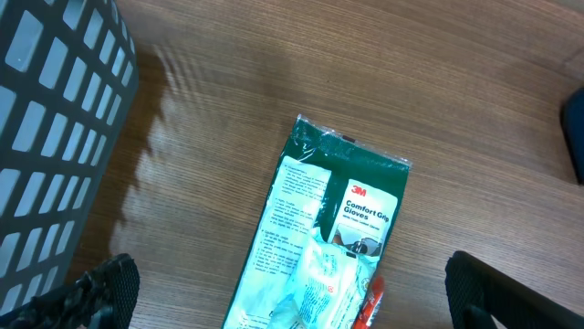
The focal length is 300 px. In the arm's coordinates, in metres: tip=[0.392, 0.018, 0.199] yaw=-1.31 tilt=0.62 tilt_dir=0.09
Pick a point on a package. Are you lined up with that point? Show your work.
Package: pixel (335, 193)
Spot straight below the gripper: (266, 229)
Offset right in the picture ≈ 0.068 m
Offset up in the picture ≈ 0.036 m
Picture right, in the arm's axes = (cos(yaw), sin(yaw)) = (cos(-1.31), sin(-1.31)) = (0.258, -0.966)
Picture up, in the arm's axes = (-sin(yaw), cos(yaw)) = (0.966, 0.258)
Move = offset right × picture right + offset up × picture up = 0.068 × (0.258, -0.966) + 0.036 × (0.966, 0.258) = (0.052, -0.056) m
Target = tip + move = (0.392, 0.018) + (0.052, -0.056) = (0.444, -0.038) m
Distance to move = √(0.052² + (-0.056)²) = 0.076 m
Lined up (within 0.02 m)? 0.076 ≥ 0.02, so no
